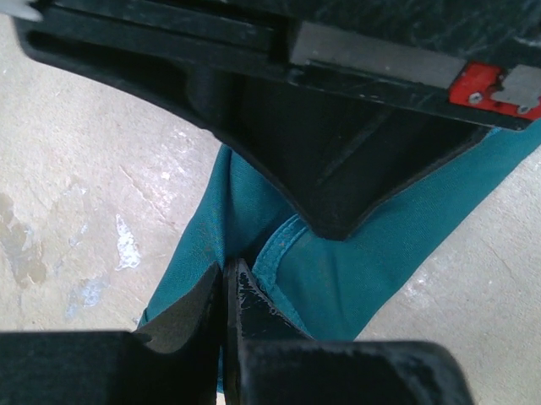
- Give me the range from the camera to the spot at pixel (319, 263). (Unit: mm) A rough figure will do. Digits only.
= 163
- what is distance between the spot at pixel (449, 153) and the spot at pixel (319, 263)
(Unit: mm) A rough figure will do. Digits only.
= 85
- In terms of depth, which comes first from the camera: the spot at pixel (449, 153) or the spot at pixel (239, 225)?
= spot at pixel (449, 153)
